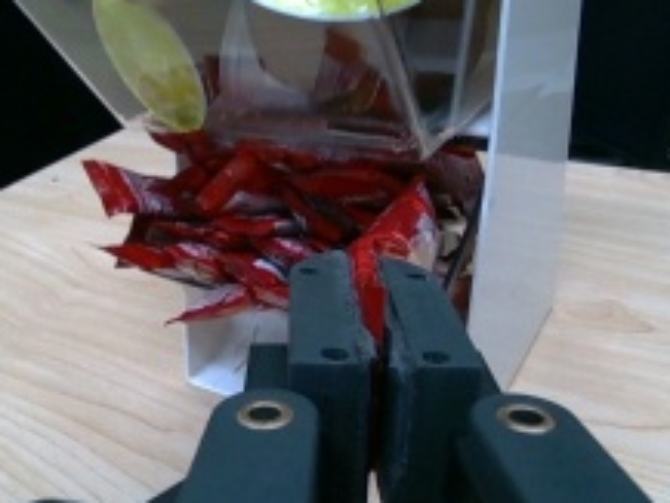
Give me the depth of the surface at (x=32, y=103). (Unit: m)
Roughly 0.967 m.
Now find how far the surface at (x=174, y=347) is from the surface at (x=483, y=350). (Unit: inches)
Roughly 6.7 in.
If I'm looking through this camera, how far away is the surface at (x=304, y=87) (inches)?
Roughly 7.4 in.
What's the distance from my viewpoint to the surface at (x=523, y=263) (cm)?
Roughly 27.4 cm.
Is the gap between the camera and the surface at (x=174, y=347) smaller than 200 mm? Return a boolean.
False
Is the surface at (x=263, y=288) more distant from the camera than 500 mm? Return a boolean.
False
